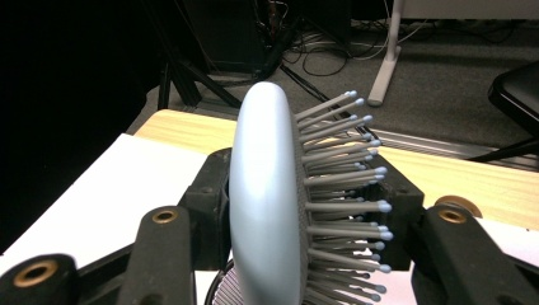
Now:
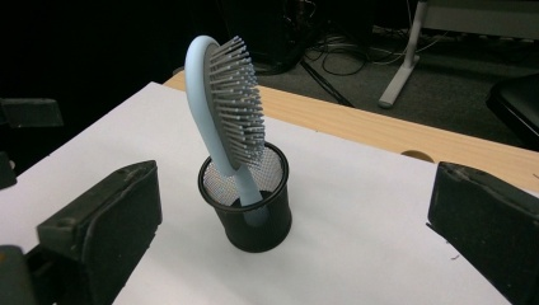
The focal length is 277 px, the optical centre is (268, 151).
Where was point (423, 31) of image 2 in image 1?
[402, 21]
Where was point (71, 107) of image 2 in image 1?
[38, 154]
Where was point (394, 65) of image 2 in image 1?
[377, 59]
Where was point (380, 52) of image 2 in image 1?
[360, 47]
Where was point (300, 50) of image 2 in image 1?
[278, 54]
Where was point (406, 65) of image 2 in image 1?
[389, 58]
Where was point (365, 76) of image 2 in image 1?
[349, 74]
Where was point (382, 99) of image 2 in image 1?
[370, 98]
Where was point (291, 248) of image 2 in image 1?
out of view
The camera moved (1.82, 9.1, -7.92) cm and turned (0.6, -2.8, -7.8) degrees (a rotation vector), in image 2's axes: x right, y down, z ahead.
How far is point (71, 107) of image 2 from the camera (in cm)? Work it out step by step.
In image 1: (38, 154)
Lens distortion: small
With the camera's turn undone = (38, 154) rotated by (-0.6, 2.8, 7.8) degrees = (61, 128)
Parallax in y = 128 - 107 = 21 px
Pixels from centre = 128 - 151 = -23 px
Depth = (focal length × move down - pixels from centre × move ahead) / parallax = (277 × 9.1 - (-23) × (-7.92)) / 21 = (2520.7 - 182.16) / 21 = 2338.54 / 21 = 111.4 cm
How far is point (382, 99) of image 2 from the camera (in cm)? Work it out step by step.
In image 1: (370, 98)
Lens distortion: small
With the camera's turn undone = (370, 98) rotated by (-0.6, 2.8, 7.8) degrees = (392, 115)
Parallax in y = 115 - 99 = 16 px
Pixels from centre = 115 - 151 = -36 px
Depth = (focal length × move down - pixels from centre × move ahead) / parallax = (277 × 9.1 - (-36) × (-7.92)) / 16 = (2520.7 - 285.12) / 16 = 2235.58 / 16 = 139.7 cm
